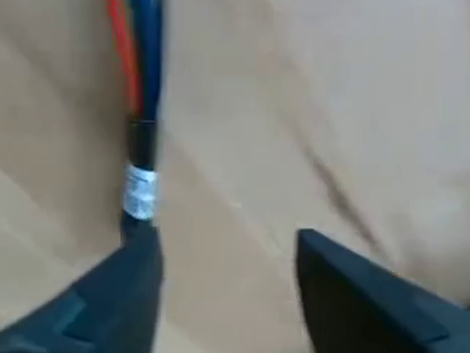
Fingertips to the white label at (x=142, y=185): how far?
The fingertips are 4.6 cm from the white label at (x=142, y=185).
